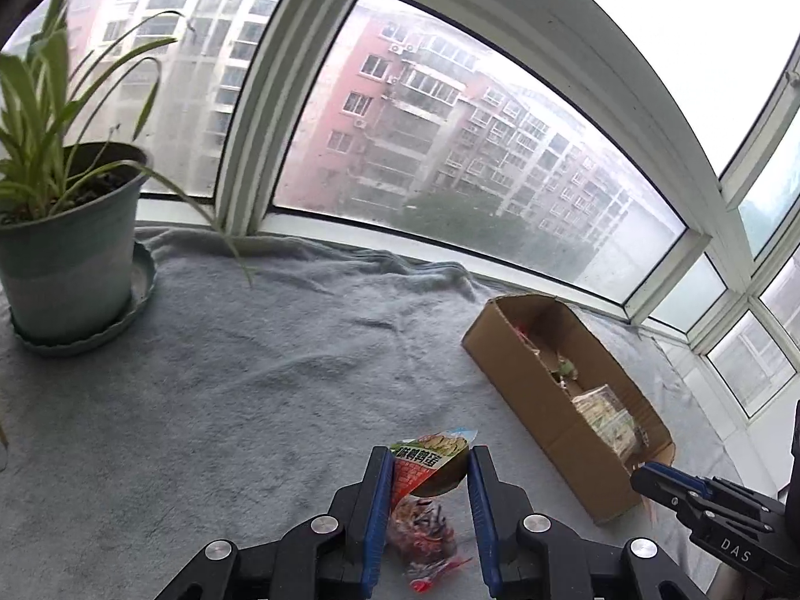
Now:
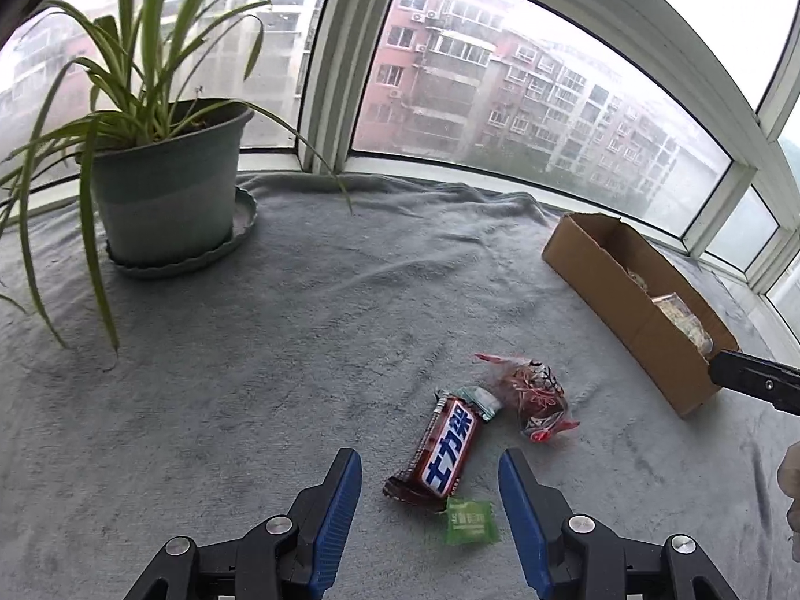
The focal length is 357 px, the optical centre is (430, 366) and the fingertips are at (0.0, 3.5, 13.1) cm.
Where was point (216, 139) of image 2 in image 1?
[105, 212]
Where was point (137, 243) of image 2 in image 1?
[32, 319]
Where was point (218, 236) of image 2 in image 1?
[109, 314]
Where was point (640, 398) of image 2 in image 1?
[550, 511]
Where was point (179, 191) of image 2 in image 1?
[67, 269]
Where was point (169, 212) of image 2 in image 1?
[57, 291]
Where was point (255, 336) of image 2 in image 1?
[134, 444]
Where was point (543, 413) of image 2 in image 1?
[426, 559]
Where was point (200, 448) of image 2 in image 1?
[84, 566]
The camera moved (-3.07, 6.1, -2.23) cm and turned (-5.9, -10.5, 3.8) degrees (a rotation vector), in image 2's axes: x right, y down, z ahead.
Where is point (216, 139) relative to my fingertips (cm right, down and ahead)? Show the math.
Same point in image 1: (105, 212)
Lens distortion: too large to triangulate
Depth ≈ 16.8 cm
Right of the camera ≈ -14.1 cm
Down from the camera ≈ -15.0 cm
From the fingertips = (right, down, depth) − fingertips = (-14.1, -15.0, 16.8) − (0.0, 3.5, 13.1) = (-14.1, -18.5, 3.7) cm
If I closed now, would that point be between the fingertips? no
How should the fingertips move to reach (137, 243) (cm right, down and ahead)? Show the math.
Same point in image 1: (32, 319)
Lens distortion: too large to triangulate
Depth ≈ 18.6 cm
Right of the camera ≈ -21.7 cm
Down from the camera ≈ -9.1 cm
From the fingertips = (right, down, depth) − fingertips = (-21.7, -9.1, 18.6) − (0.0, 3.5, 13.1) = (-21.7, -12.6, 5.5) cm
If I closed now, would that point be between the fingertips? no
